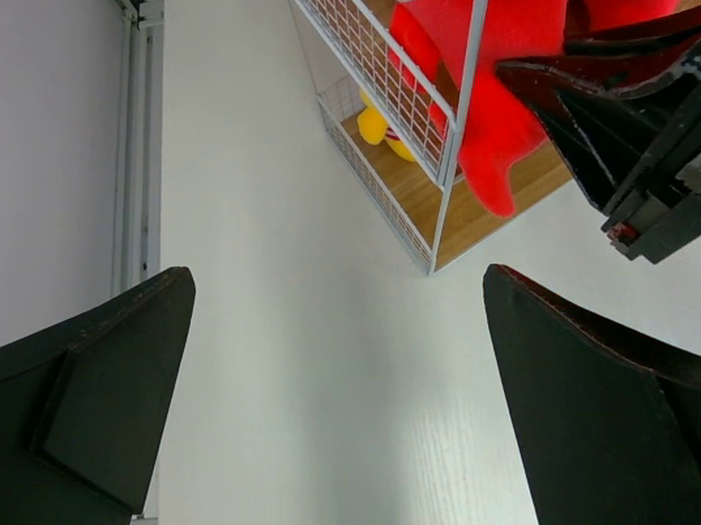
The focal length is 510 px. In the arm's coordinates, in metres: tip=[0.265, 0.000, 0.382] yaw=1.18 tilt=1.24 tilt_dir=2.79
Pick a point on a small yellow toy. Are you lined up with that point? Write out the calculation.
Small yellow toy: at (373, 128)
Spot straight below the gripper: (387, 369)
Error right in the picture ≈ 0.000 m
Error up in the picture ≈ 0.209 m
Picture right, in the arm's axes = (cos(yaw), sin(yaw)) = (cos(1.18), sin(1.18)) = (0.381, 0.925)
Picture up, in the arm's axes = (-sin(yaw), cos(yaw)) = (-0.925, 0.381)
Move = error right × picture right + error up × picture up = 0.000 × (0.381, 0.925) + 0.209 × (-0.925, 0.381) = (-0.193, 0.080) m
Target = tip + move = (0.265, 0.000) + (-0.193, 0.080) = (0.072, 0.080) m
Distance to move = √((-0.193)² + 0.080²) = 0.209 m
Lined up (within 0.02 m)? 0.209 ≥ 0.02, so no
